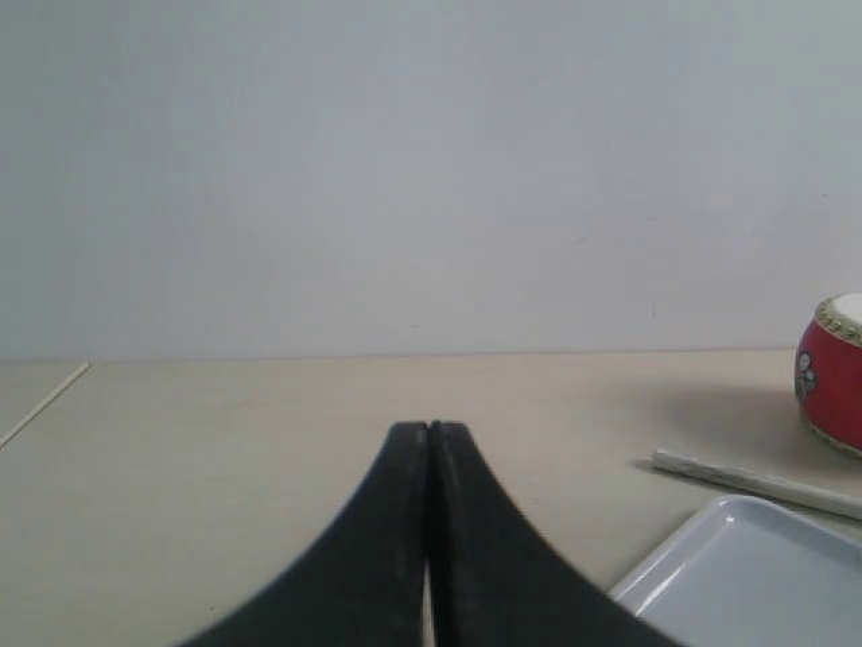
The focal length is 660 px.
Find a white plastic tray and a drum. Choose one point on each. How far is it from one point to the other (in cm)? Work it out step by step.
White plastic tray: at (749, 573), depth ≈ 40.7 cm
Drum: at (827, 374), depth ≈ 51.7 cm
Difference in the image plane ≈ 15.6 cm
Depth difference = 51.7 − 40.7 = 11.0 cm
Distance = √(difference in the image plane² + depth difference²) = √(15.6² + 11.0²) = 19.1 cm
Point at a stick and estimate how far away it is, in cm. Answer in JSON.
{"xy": [812, 498], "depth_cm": 47.4}
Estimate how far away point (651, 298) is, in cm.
69.7
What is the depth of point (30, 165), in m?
0.64
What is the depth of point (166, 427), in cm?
59.3
